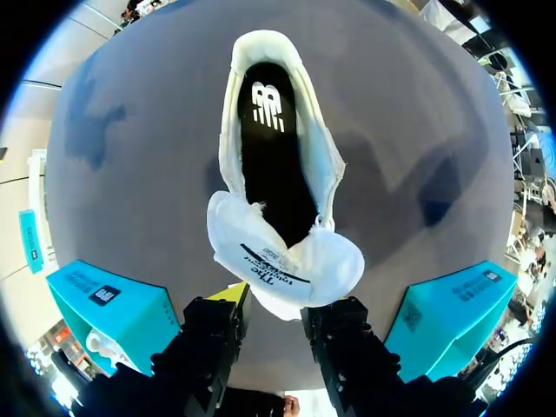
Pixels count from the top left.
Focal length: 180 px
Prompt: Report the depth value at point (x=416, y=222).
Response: Depth: 21.8 cm.

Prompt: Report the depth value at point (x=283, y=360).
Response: Depth: 27.0 cm.

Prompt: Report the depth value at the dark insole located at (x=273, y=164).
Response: Depth: 17.6 cm.

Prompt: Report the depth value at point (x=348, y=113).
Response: Depth: 19.7 cm.

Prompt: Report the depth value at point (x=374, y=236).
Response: Depth: 22.3 cm.

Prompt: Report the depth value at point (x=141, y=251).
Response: Depth: 24.0 cm.

